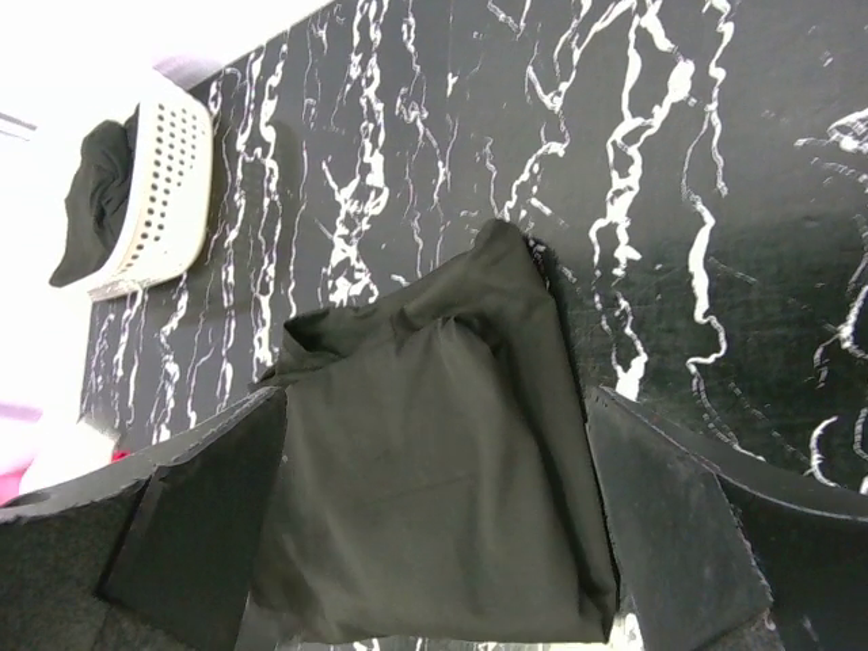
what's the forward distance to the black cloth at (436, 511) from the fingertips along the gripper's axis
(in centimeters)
about 3.3 cm
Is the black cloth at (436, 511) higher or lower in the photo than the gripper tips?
lower
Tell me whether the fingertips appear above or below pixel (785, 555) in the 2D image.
above
